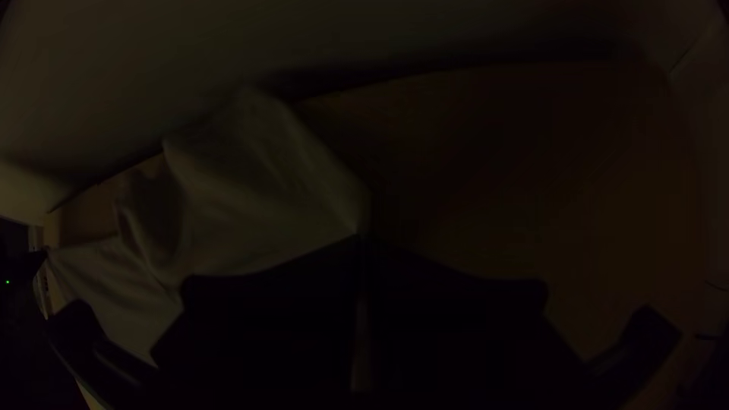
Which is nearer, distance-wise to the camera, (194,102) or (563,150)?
(563,150)

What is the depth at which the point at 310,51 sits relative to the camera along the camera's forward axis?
14.8 cm

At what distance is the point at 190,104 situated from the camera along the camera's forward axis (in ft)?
0.537

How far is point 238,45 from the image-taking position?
0.418ft

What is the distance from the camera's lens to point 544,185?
115 mm

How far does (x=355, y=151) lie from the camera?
0.447 ft

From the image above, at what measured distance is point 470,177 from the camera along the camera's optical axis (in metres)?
0.124

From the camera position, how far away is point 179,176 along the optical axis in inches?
5.34

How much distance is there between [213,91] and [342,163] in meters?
0.116

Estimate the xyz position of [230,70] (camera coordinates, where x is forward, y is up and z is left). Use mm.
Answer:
(145, 67, 87)

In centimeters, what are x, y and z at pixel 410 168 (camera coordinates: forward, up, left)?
(13.0, 0.3, -2.4)

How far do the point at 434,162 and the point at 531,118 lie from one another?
0.066 meters

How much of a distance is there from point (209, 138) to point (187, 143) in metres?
0.018

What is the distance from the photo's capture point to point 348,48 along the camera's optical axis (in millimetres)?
152

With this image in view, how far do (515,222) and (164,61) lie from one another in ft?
0.726

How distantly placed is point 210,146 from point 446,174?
0.443 feet

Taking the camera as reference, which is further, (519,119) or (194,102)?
(194,102)

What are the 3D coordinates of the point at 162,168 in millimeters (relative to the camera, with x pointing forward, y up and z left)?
(149, 4, 147)

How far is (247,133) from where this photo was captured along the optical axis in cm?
13.7

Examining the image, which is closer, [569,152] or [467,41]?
[569,152]

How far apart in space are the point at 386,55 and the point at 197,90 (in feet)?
0.447
